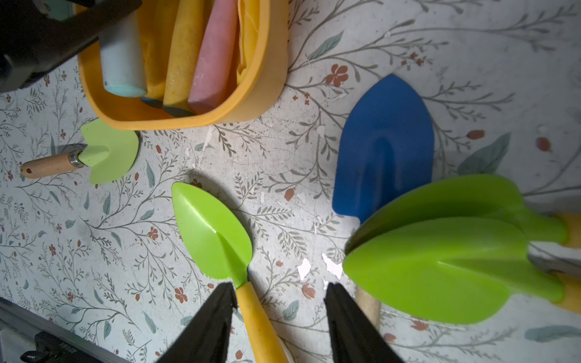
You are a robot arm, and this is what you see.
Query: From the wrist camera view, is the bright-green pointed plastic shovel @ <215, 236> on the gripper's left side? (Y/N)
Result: Y.
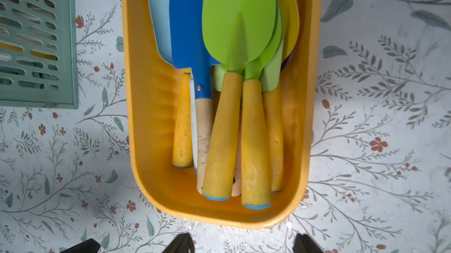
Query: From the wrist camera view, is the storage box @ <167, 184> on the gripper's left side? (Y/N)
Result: Y.
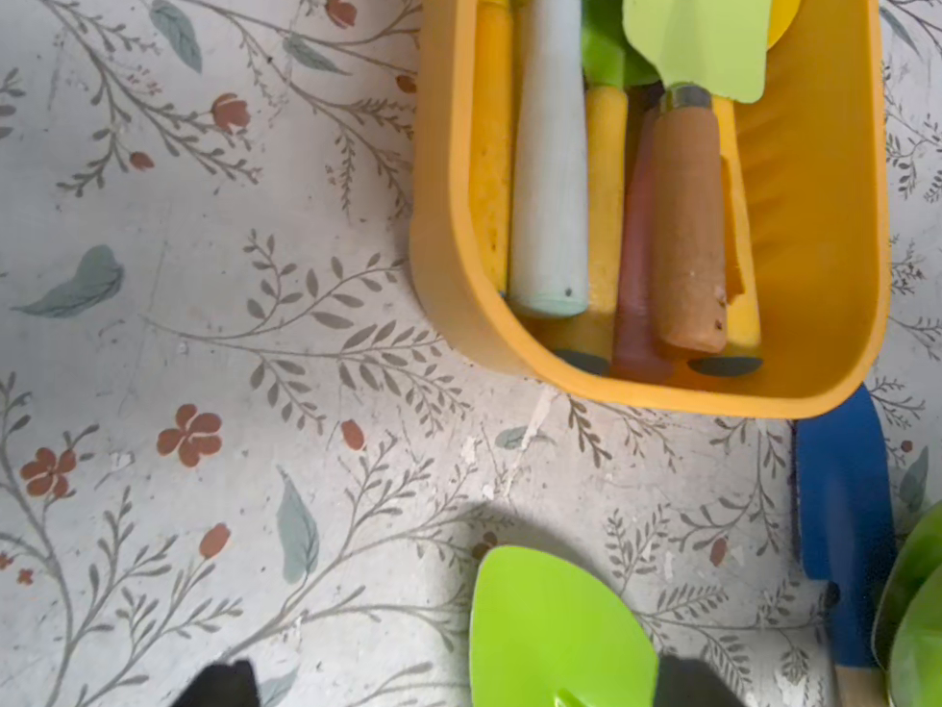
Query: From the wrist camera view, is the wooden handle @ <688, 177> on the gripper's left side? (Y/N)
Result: N.
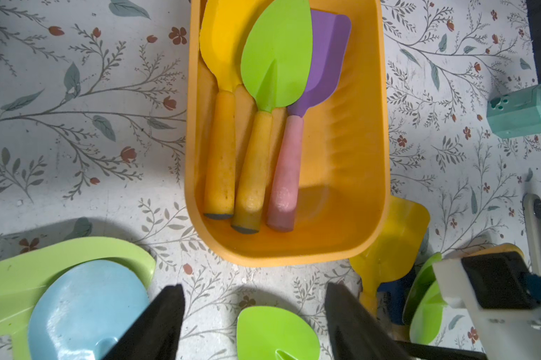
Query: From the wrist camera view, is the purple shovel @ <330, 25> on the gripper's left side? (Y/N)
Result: N.
